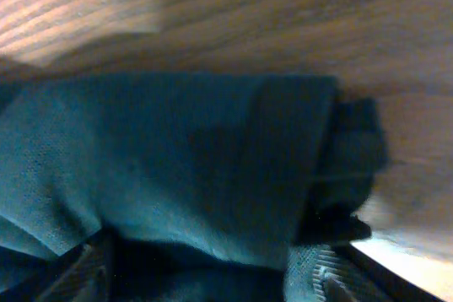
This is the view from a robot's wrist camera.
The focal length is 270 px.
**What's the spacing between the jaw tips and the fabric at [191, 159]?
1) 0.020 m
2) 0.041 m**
2) 0.041 m

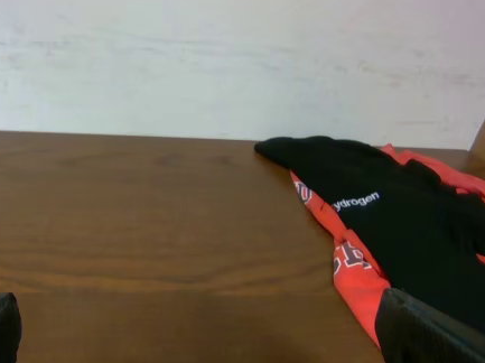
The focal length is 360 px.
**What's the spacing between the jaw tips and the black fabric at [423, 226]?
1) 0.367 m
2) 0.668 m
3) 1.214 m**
1) 0.367 m

